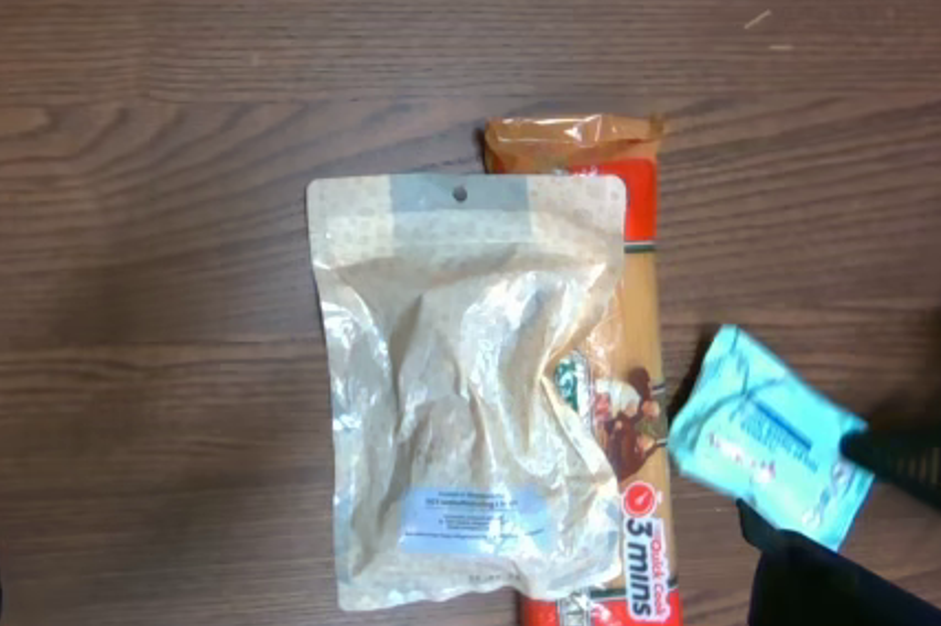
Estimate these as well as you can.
How far apart are the fingertips and the packet near x=466, y=263? Answer in centimeters. 28.9cm.
